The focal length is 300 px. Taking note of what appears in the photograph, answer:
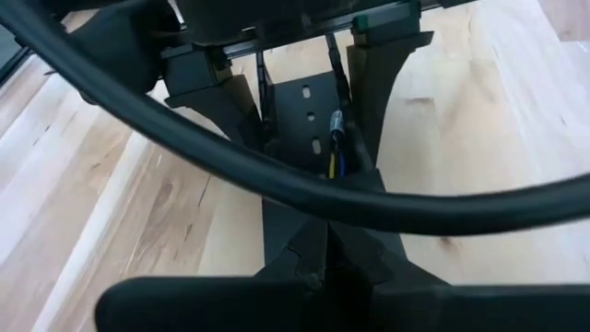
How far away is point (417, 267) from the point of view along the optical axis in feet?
0.208

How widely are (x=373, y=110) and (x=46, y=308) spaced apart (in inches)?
8.22

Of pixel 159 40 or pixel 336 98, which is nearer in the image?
pixel 159 40

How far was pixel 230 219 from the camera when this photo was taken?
0.176m

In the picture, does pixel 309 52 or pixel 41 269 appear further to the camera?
pixel 309 52

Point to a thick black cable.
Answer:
(276, 175)

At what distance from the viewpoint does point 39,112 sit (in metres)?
0.270

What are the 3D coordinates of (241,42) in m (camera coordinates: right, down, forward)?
(-0.023, -0.052, 0.125)

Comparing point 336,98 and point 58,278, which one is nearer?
point 336,98

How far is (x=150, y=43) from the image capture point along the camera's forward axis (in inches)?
4.54

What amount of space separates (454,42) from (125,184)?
0.253m

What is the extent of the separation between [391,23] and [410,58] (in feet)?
0.342

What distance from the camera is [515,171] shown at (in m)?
0.158

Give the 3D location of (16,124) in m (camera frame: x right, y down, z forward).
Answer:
(-0.251, -0.037, 0.265)

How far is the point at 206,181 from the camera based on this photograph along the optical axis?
0.194 meters

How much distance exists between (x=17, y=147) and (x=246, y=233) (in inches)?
8.95

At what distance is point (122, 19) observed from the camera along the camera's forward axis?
106 mm

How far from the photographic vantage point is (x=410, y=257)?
14.6cm
